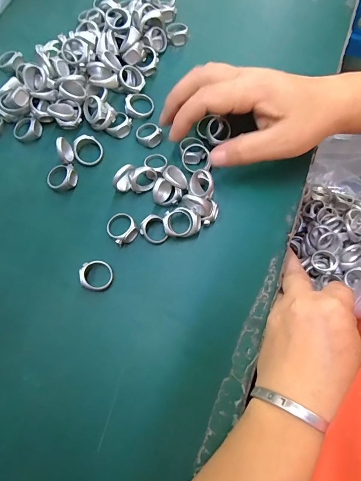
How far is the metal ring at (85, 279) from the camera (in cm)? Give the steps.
Endpoints: (78, 276), (113, 276)
True size ≈ 2.7 cm
Size in the image = 113 − 78 = 35 px
Focal length ≈ 320 px
Depth = focal length × true size ÷ size in the image = 320 × 2.7 ÷ 35 = 24.7 cm
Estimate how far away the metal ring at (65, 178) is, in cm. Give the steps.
Endpoints: (46, 178), (77, 178)
True size ≈ 2.7 cm
Size in the image = 77 − 46 = 31 px
Depth = focal length × true size ÷ size in the image = 320 × 2.7 ÷ 31 = 27.9 cm
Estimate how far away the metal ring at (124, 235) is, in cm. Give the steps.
Endpoints: (111, 217), (133, 240)
True size ≈ 2.6 cm
Size in the image = √((133 − 111)² + (240 − 217)²) = 32 px
Depth = focal length × true size ÷ size in the image = 320 × 2.6 ÷ 32 = 26.0 cm
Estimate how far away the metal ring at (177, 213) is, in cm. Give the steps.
Endpoints: (162, 222), (200, 222)
True size ≈ 3.1 cm
Size in the image = 200 − 162 = 38 px
Depth = focal length × true size ÷ size in the image = 320 × 3.1 ÷ 38 = 26.1 cm
